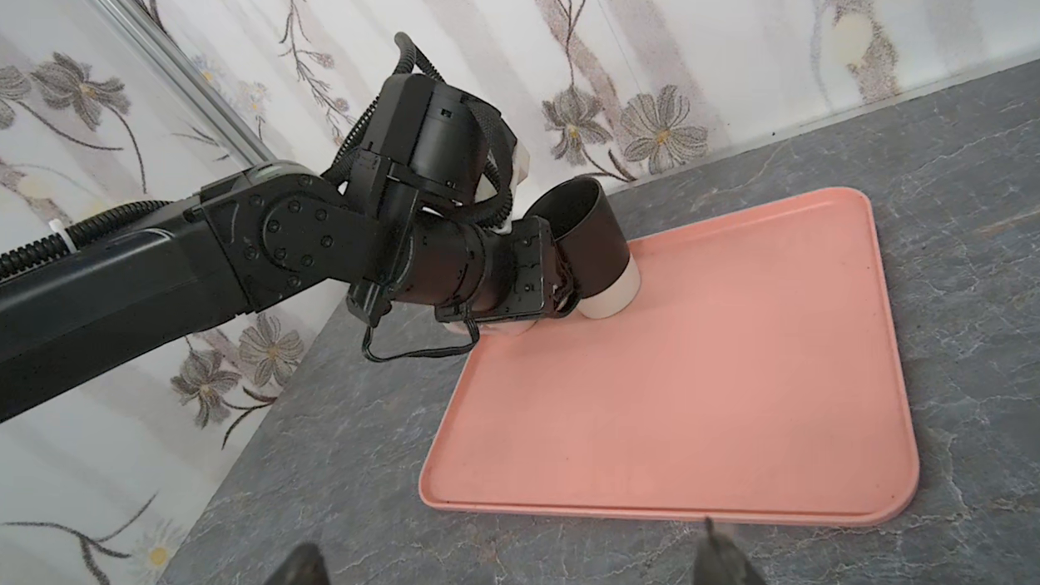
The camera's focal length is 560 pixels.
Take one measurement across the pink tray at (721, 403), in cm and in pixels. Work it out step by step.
Physical span ≈ 38.1 cm
Edge pixels: (438, 434), (895, 348)
Apparent span = √((895 − 438)² + (434 − 348)²) = 465 px
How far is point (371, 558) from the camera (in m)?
0.498
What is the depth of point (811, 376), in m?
0.375
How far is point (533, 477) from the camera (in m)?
0.451
